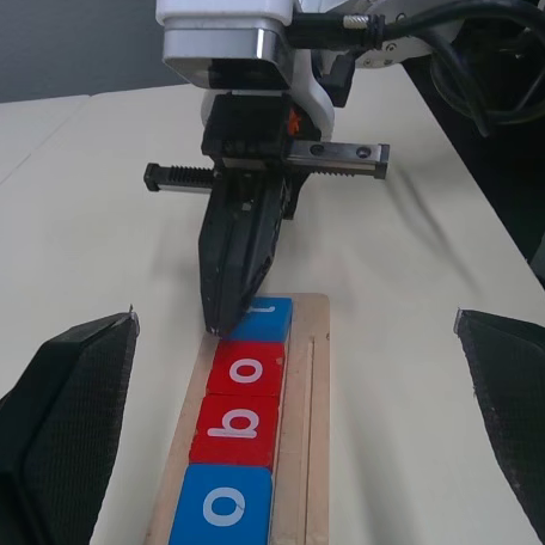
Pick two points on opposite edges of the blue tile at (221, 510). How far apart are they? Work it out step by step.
Real size ≈ 3.0 cm
Edges: (177, 506), (269, 515)
Size in pixels = √((269 − 177)² + (515 − 506)²) = 92 px
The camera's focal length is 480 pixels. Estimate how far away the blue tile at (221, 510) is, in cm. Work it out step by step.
Distance = focal length × real size ÷ size in pixels = 480 × 3.0 ÷ 92 = 15.7 cm
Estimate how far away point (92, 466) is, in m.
0.077
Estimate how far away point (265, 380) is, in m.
0.195
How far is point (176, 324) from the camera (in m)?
0.241
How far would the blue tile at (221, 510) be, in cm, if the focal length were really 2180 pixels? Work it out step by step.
Distance = focal length × real size ÷ size in pixels = 2180 × 3.0 ÷ 92 = 71.1 cm
